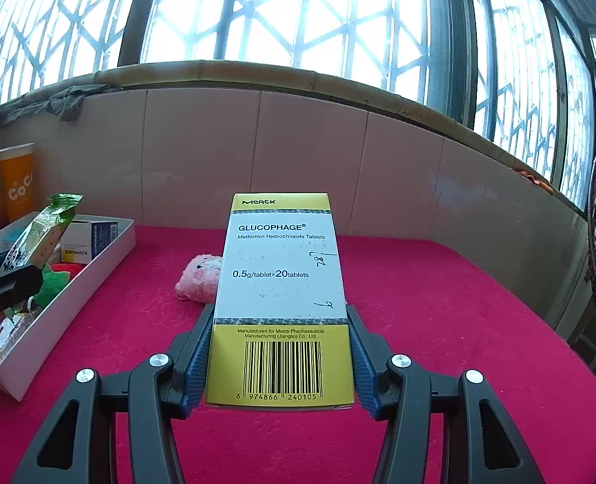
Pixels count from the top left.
Say which is more distant from the camera: pixel x=334, y=49 or the yellow-and-white medicine box at x=282, y=285.
A) pixel x=334, y=49 B) the yellow-and-white medicine box at x=282, y=285
Answer: A
Between pixel x=240, y=232 and pixel x=342, y=42, which is at greater depth?
A) pixel x=342, y=42 B) pixel x=240, y=232
Answer: A
Need depth of pixel x=267, y=471 from the camera.
A) 0.214 m B) 0.059 m C) 0.112 m D) 0.409 m
Answer: C
Can you tell me whether pixel x=312, y=52 or pixel x=213, y=205 is closer to the camera?
A) pixel x=213, y=205 B) pixel x=312, y=52
Answer: A
Compute the depth of pixel x=282, y=31 in camera coordinates.
A) 0.526 m B) 0.976 m
Answer: A
What is the Euclidean distance between pixel x=334, y=49 and pixel x=282, y=31?
A) 0.146 m B) 0.270 m
Answer: A
